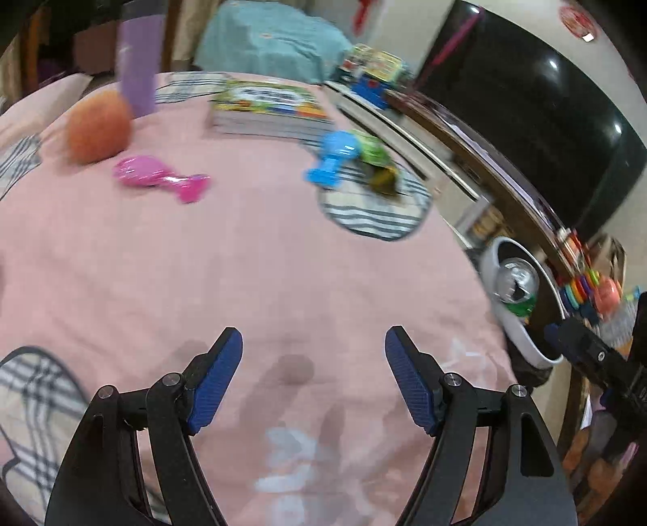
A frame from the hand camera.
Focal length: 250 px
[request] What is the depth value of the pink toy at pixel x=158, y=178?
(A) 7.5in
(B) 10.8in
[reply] A
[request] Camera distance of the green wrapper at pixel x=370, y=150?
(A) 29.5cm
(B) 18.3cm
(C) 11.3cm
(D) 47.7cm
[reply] A
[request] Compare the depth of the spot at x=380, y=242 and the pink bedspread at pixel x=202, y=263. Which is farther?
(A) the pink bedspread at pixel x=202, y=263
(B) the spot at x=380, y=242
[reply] B
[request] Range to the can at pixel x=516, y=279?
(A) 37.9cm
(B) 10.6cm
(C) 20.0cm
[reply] C
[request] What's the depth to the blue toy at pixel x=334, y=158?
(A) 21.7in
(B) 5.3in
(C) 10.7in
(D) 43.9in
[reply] C
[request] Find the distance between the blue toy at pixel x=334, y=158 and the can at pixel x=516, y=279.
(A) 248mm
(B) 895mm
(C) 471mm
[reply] A
